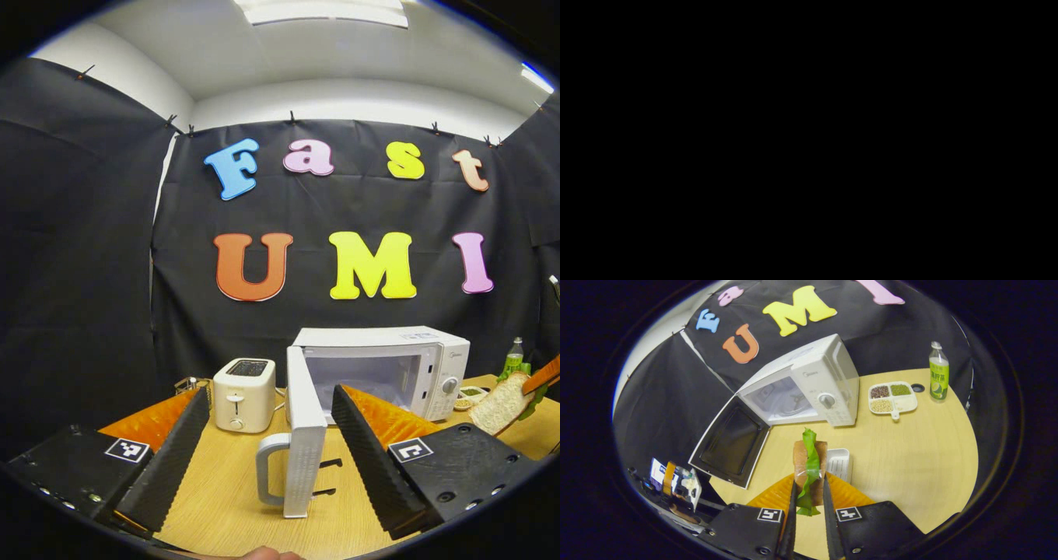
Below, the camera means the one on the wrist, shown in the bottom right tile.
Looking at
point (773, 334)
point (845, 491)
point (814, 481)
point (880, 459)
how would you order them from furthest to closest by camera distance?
point (773, 334) > point (880, 459) > point (814, 481) > point (845, 491)

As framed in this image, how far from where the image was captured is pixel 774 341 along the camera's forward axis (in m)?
0.622

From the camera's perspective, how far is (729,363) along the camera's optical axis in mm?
709

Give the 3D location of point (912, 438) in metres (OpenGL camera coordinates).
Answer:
(0.263, -0.049, -0.248)

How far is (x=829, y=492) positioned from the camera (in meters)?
0.097

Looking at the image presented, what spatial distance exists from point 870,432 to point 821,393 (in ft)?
0.593

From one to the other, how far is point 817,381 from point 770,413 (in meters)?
0.390

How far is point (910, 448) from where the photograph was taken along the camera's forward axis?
0.238 meters

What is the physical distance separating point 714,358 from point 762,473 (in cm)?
91.3

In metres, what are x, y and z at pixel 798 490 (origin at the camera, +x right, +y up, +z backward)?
(-0.010, -0.080, -0.113)

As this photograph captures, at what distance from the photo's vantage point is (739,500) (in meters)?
0.372

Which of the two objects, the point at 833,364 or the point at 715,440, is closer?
the point at 833,364

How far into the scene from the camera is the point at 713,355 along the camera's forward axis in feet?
2.079

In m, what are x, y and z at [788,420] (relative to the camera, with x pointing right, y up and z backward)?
(-0.085, -0.003, -0.529)

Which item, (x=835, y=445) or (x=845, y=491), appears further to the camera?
(x=835, y=445)

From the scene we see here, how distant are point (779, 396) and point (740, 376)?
41.3 centimetres

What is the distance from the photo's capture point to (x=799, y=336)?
22.87 inches

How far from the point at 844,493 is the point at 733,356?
3.180ft

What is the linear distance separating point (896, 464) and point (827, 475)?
0.214m

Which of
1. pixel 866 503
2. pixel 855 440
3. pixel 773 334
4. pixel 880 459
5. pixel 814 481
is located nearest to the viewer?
pixel 866 503

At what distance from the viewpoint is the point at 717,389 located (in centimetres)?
85.3

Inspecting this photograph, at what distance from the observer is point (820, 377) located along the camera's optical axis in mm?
270

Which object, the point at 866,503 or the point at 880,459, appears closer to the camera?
the point at 866,503
